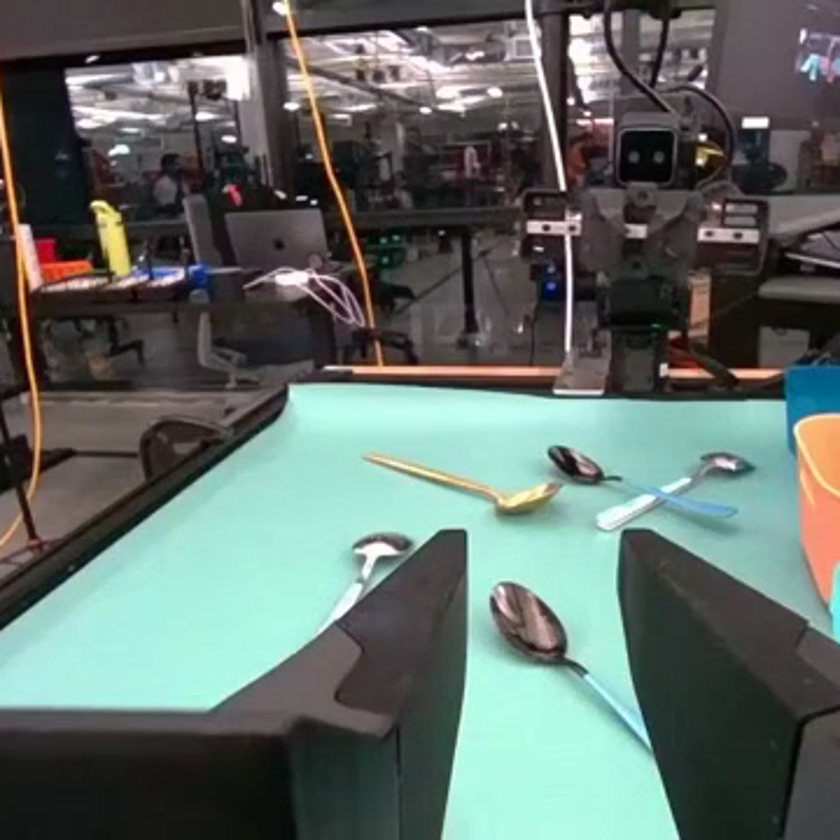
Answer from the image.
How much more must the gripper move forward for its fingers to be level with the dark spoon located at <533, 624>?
9.4 in
